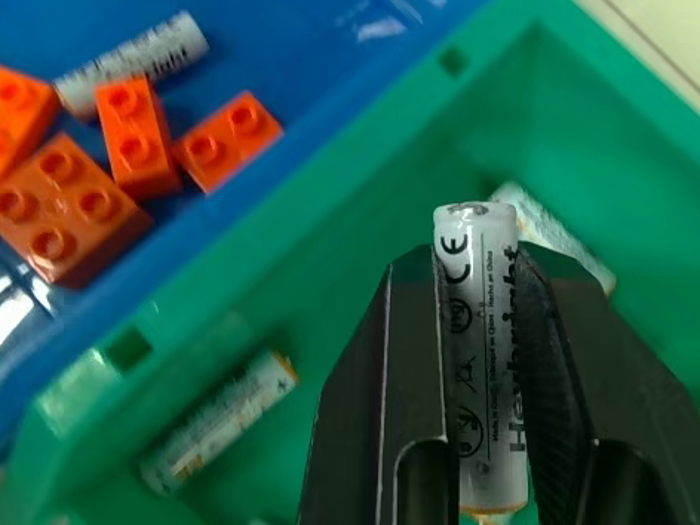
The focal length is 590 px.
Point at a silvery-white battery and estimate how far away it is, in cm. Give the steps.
Position in the image: (476, 232)
Edge pixels: (474, 202), (489, 513)
Apparent size = √((489 - 474)² + (513 - 202)²) = 311 px
Physical size ≈ 4.7 cm
Distance = focal length · physical size / apparent size = 590 · 4.7 / 311 = 8.9 cm
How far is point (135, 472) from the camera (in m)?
0.17
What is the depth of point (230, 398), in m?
0.17
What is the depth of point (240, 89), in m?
0.20
